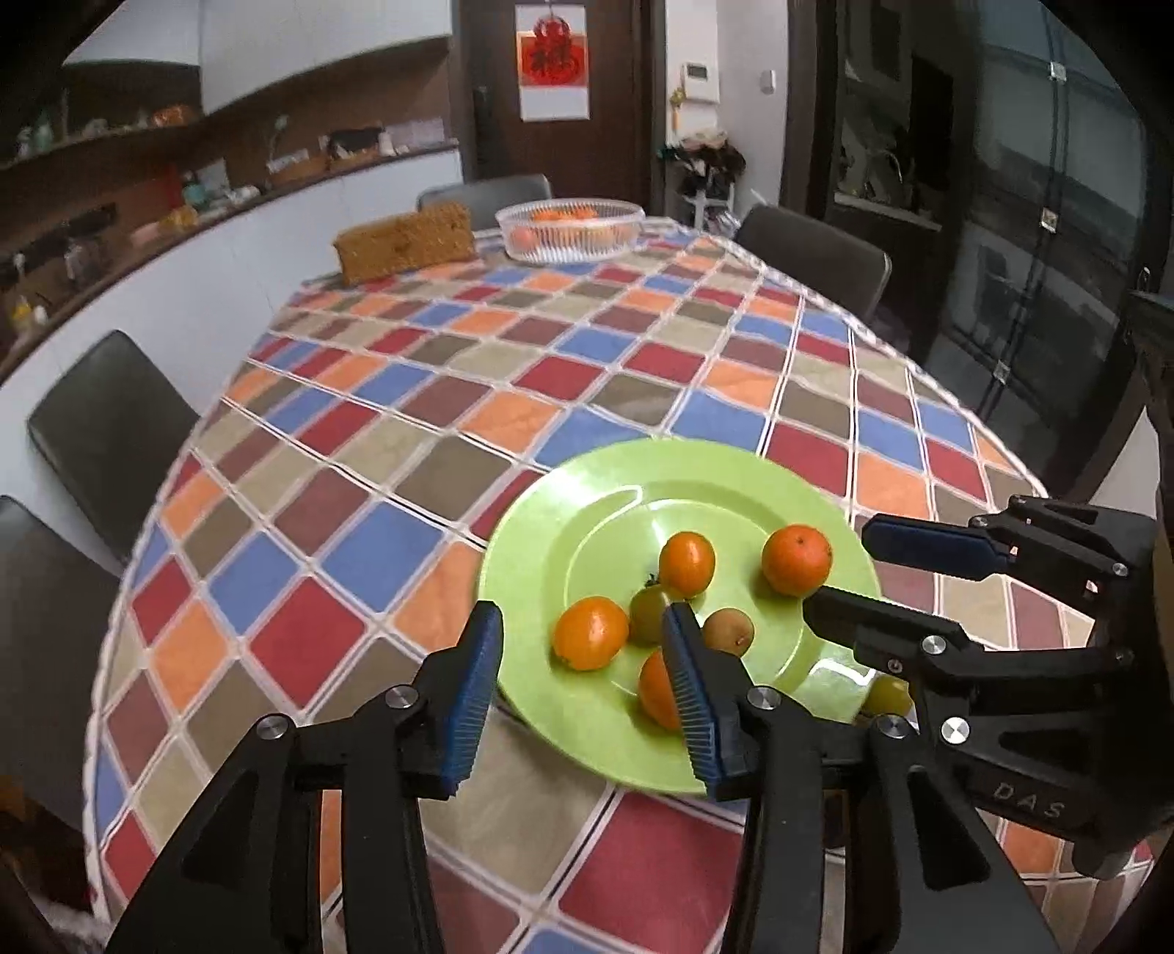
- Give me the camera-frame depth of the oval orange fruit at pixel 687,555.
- 22.3 cm
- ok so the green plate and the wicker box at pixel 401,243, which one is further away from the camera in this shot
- the wicker box
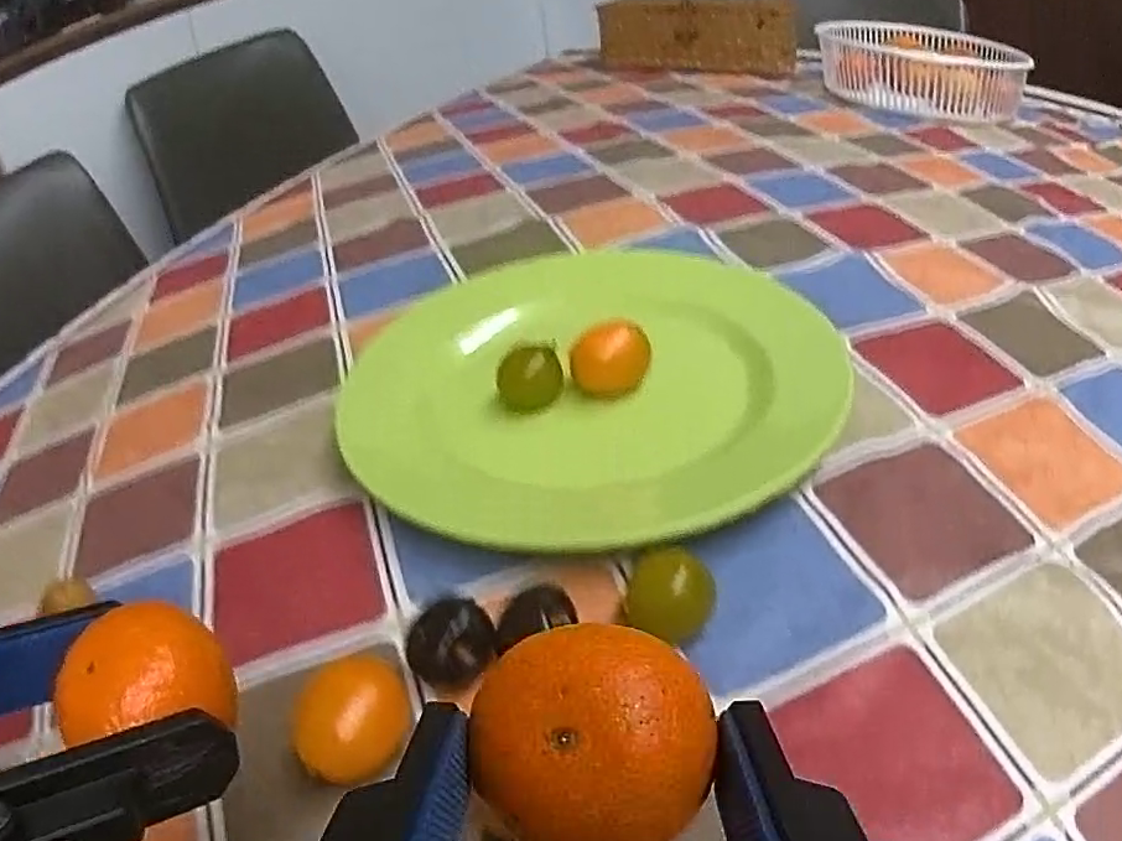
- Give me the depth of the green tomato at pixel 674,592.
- 22.5 cm
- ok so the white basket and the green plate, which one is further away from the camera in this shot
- the white basket
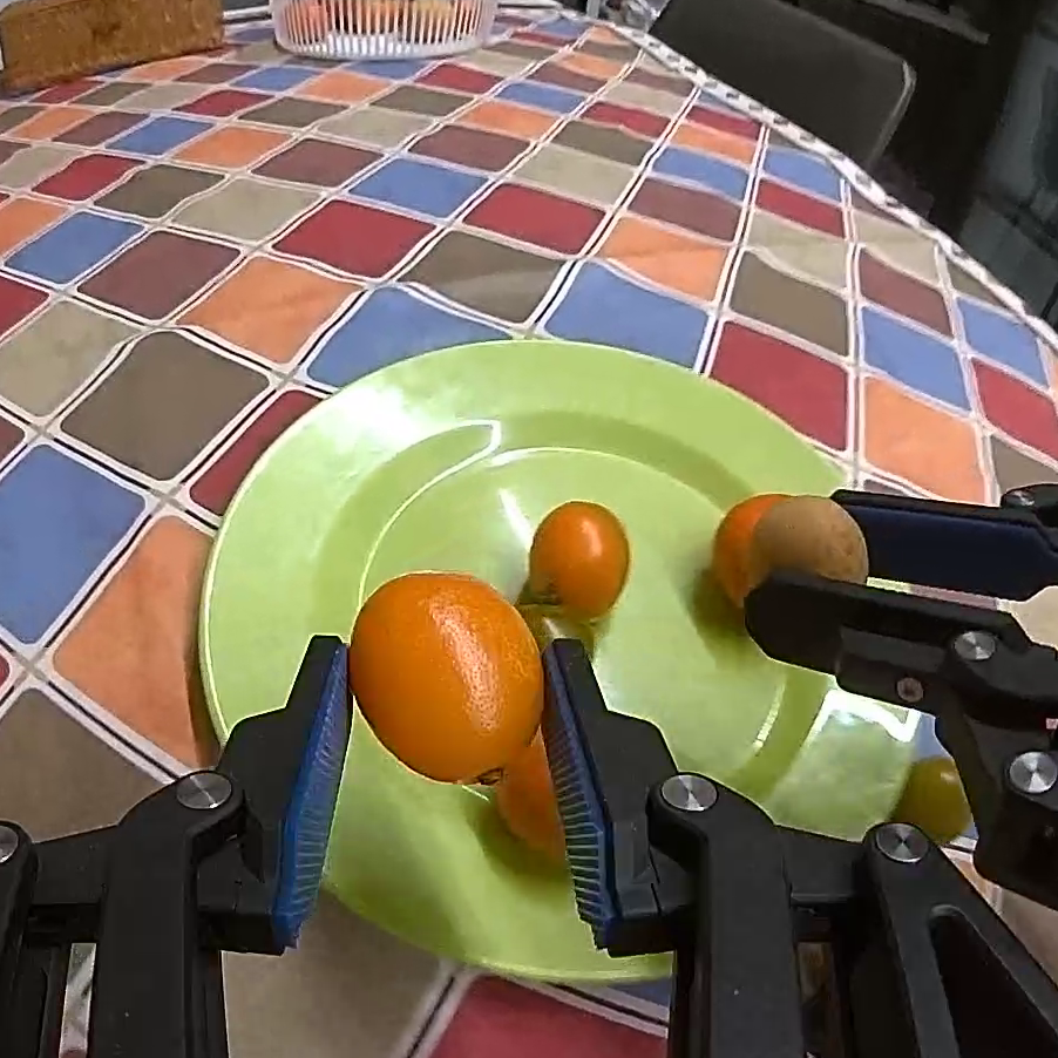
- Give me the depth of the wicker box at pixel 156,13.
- 60.8 cm
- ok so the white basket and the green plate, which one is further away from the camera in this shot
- the white basket
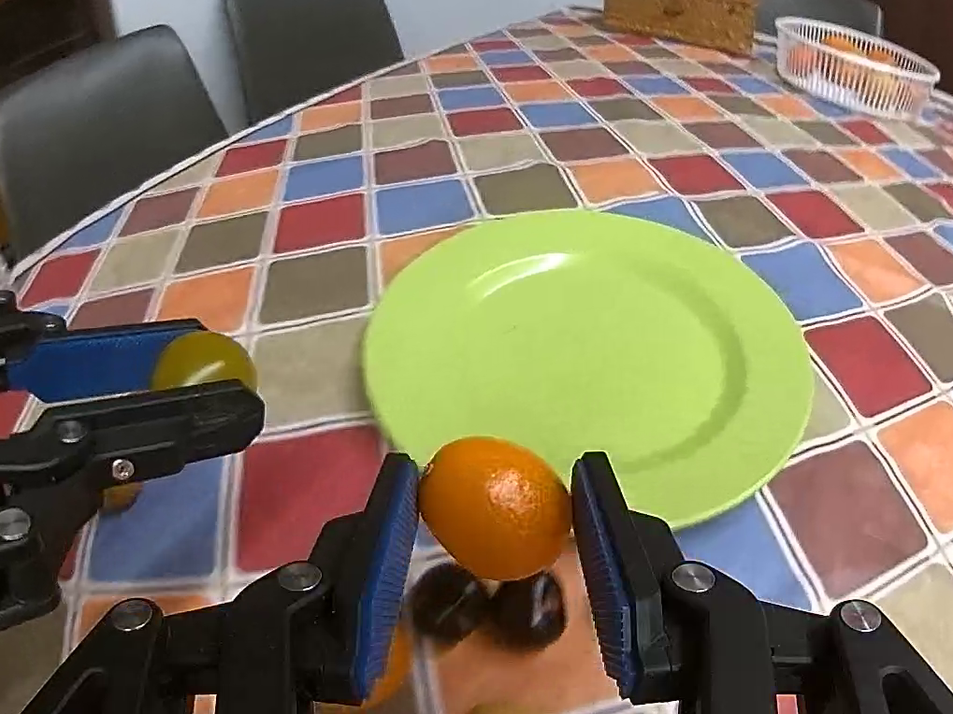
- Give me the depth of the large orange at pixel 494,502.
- 11.1 cm
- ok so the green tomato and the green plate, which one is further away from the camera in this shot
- the green plate
